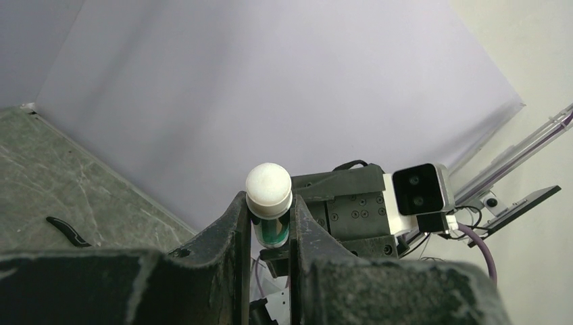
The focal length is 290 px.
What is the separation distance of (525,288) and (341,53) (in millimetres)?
1156

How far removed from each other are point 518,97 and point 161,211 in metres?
1.03

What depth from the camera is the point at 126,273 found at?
3.3cm

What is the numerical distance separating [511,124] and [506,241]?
469 mm

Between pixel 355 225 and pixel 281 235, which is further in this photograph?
pixel 355 225

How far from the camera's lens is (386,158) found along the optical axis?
32.28 inches

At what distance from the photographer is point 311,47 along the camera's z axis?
27.74 inches

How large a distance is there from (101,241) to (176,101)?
1.223ft

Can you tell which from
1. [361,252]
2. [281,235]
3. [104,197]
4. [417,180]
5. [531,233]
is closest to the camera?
[281,235]

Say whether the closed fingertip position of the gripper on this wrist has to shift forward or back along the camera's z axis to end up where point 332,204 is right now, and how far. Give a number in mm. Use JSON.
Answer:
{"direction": "forward", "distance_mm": 97}

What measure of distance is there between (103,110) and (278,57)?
49.0 centimetres

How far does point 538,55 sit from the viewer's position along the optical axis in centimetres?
77.1

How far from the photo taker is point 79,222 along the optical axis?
0.62 m

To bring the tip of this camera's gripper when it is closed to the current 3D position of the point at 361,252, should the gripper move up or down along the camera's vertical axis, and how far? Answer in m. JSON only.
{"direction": "down", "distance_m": 0.051}

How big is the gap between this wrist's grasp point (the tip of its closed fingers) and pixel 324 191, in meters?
0.08

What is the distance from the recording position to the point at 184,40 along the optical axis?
70.3cm

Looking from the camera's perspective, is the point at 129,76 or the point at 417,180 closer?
the point at 417,180

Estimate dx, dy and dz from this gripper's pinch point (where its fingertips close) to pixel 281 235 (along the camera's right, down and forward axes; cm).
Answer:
(0.4, 1.5, -1.6)

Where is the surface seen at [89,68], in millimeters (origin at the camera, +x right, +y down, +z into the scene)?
(-502, -246, 739)

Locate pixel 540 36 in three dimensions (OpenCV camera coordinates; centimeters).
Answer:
(66.8, -33.3, 75.6)

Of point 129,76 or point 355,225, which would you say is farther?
point 129,76

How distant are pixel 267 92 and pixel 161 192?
1.417ft

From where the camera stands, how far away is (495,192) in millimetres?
974

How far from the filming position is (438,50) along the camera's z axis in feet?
2.35

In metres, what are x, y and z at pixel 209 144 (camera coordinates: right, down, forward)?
(-0.209, -0.054, 0.797)

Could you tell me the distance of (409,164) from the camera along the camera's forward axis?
2.720 feet

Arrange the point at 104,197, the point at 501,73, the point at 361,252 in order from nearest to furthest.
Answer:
the point at 361,252
the point at 104,197
the point at 501,73
